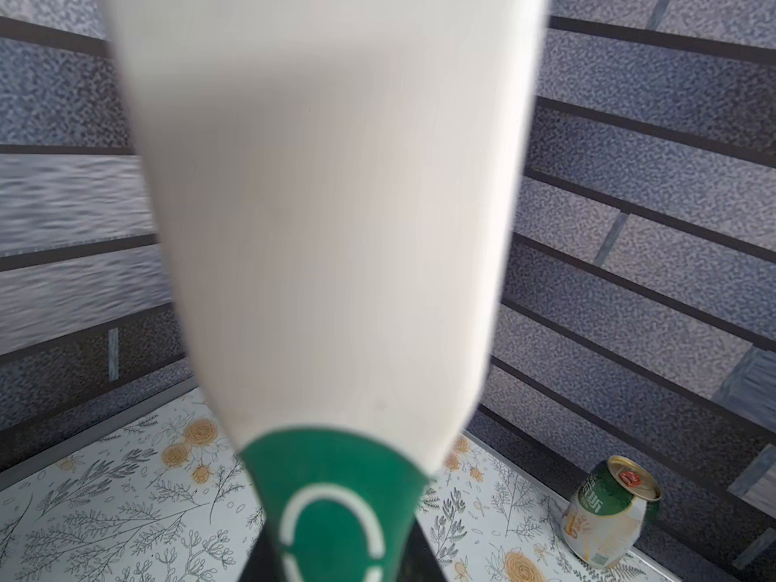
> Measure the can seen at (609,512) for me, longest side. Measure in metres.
About 0.126 m
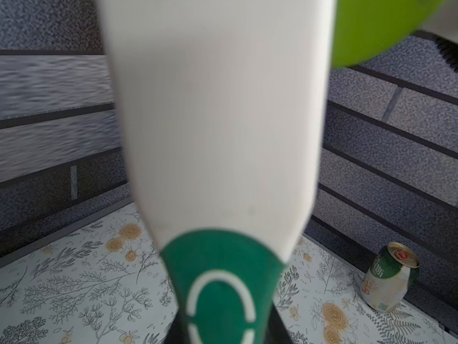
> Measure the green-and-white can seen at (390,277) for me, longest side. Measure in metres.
About 0.125 m
